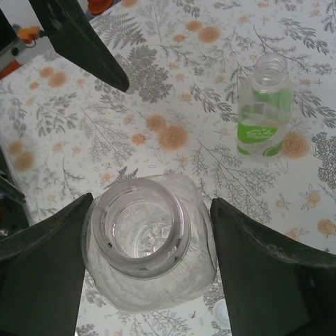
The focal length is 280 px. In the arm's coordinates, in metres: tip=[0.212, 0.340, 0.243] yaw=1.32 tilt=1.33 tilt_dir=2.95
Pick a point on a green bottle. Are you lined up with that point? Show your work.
Green bottle: at (265, 105)
Where the gripper would land if lowered straight down: (152, 202)
Gap right in the image: about 0.090 m
Gap up in the image: about 0.132 m
Image right, in the arm's axes = (cos(yaw), sin(yaw)) = (cos(1.32), sin(1.32)) = (0.248, 0.969)
Image up, in the arm's axes = (-sin(yaw), cos(yaw)) = (-0.969, 0.248)
Move = gap right * image right + gap up * image up = 0.090 * (0.248, 0.969) + 0.132 * (-0.969, 0.248) = (-0.106, 0.120) m
Goal = tip + move = (0.212, 0.340) + (-0.106, 0.120) = (0.106, 0.460) m
Distance to move = sqrt((-0.106)^2 + 0.120^2) = 0.160 m
Lined up (within 0.02 m)? 0.160 >= 0.02, so no
